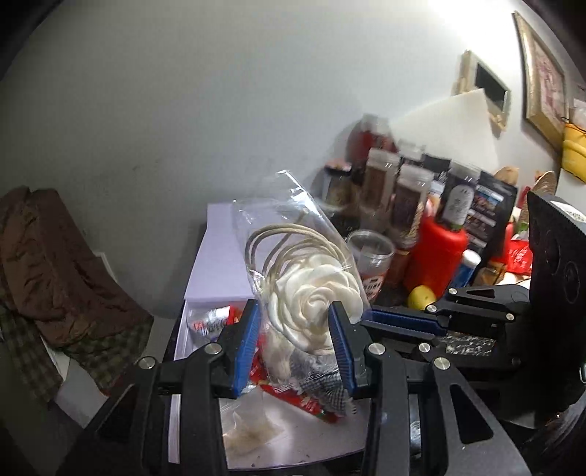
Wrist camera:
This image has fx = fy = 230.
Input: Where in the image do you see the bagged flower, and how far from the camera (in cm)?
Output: (x=311, y=300), 12 centimeters
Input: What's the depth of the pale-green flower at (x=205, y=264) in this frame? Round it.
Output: Pale-green flower not visible
